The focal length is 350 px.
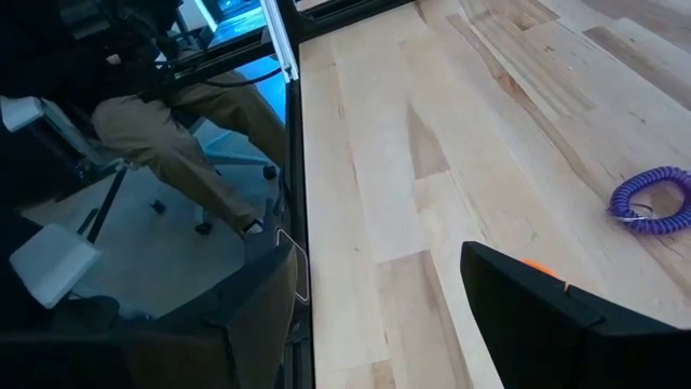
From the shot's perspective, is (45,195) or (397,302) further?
(45,195)

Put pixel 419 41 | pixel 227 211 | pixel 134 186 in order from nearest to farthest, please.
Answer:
pixel 419 41, pixel 227 211, pixel 134 186

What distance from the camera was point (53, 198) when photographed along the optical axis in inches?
85.57

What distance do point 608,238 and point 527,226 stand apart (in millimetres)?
48

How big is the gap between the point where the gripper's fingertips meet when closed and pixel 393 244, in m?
0.164

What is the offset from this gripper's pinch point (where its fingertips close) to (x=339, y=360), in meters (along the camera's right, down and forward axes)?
(-0.020, 0.091, 0.119)

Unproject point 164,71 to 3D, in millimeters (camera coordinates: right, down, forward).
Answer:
(-314, -201, 574)

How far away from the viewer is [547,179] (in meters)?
0.265

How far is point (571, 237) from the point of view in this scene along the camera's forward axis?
232 millimetres

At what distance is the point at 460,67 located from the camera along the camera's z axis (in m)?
0.389

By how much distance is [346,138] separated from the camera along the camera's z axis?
370 millimetres

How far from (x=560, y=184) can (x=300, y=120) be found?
282 millimetres

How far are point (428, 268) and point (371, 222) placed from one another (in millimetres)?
64

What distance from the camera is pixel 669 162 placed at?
0.244 m

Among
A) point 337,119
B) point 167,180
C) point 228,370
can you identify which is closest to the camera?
point 228,370

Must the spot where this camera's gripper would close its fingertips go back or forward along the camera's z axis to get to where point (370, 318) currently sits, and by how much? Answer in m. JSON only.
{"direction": "forward", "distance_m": 0.130}

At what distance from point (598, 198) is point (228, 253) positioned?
135.6 centimetres

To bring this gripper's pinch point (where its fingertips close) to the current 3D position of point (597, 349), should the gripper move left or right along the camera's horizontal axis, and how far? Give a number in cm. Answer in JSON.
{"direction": "right", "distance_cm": 2.9}

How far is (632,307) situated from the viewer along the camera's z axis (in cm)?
19.7

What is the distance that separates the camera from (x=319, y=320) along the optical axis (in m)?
0.250

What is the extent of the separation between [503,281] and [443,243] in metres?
0.181

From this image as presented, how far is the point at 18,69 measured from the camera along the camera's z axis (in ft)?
2.965

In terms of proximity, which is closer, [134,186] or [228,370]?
[228,370]

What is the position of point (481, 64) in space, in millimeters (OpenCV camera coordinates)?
(140, -142, 382)

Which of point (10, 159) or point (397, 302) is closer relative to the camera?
point (397, 302)

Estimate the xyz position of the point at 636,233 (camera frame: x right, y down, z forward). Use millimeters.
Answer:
(181, 26, 221)

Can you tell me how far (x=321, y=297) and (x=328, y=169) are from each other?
0.134m
